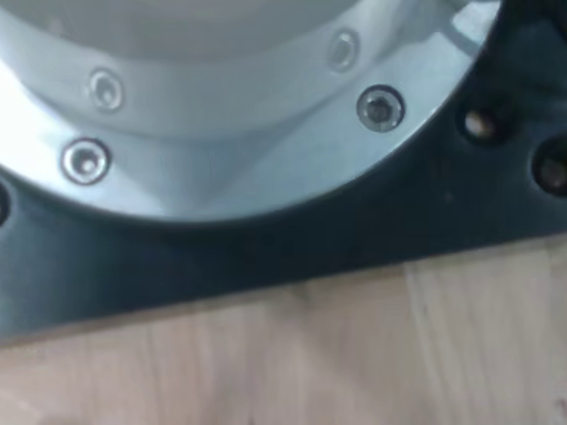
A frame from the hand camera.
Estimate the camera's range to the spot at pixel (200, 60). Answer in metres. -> 0.10 metres
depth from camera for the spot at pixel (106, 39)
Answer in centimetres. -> 10 centimetres
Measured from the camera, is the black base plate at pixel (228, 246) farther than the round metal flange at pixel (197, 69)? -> yes
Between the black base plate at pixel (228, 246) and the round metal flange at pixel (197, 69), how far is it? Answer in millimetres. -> 62 millimetres
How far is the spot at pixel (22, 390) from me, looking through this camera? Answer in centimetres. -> 17 centimetres
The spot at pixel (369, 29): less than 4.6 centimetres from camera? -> no
